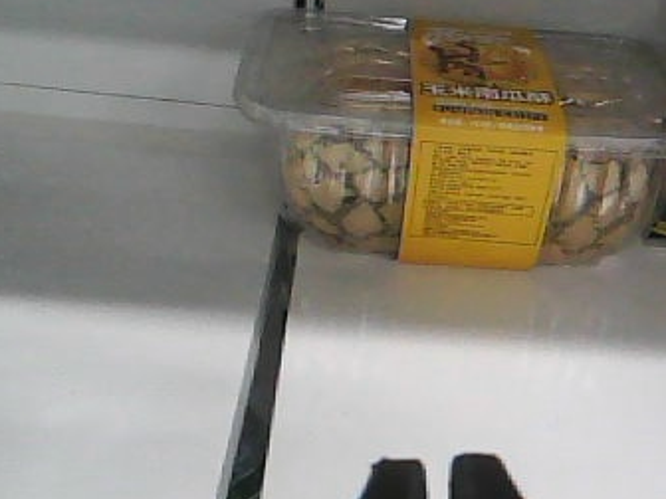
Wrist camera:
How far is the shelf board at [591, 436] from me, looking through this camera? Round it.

Around 41 centimeters

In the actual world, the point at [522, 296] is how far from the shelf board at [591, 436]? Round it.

Around 10 centimeters

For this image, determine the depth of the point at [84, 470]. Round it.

Around 38 centimeters

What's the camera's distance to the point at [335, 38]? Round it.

Around 56 centimeters

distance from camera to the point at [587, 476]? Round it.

Around 39 centimeters

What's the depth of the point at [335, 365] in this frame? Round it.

Around 44 centimeters

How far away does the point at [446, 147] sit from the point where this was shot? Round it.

Around 47 centimeters

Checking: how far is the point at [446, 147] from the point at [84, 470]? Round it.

Around 22 centimeters

